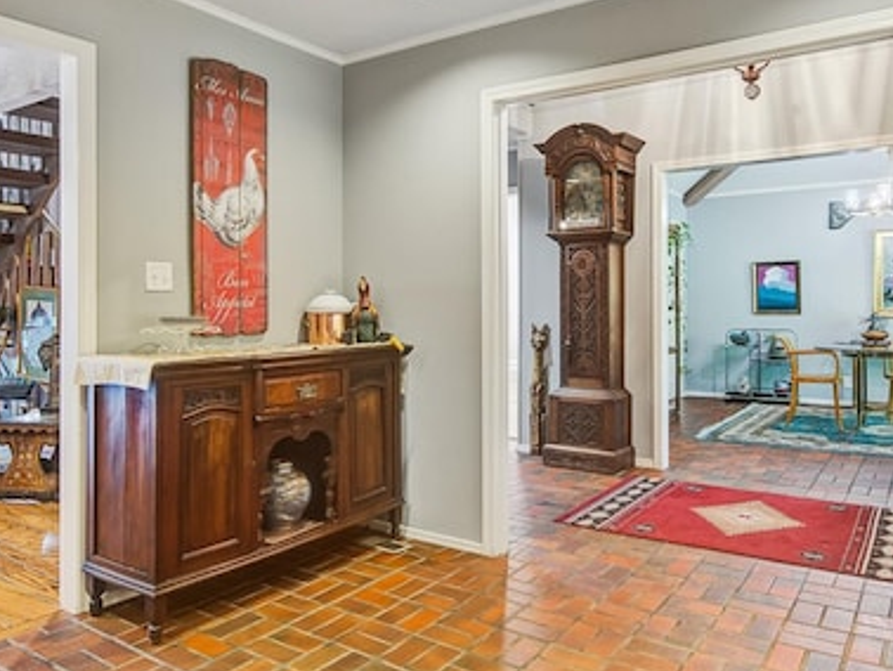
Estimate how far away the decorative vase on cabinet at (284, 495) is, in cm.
328.2
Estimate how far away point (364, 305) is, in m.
3.805
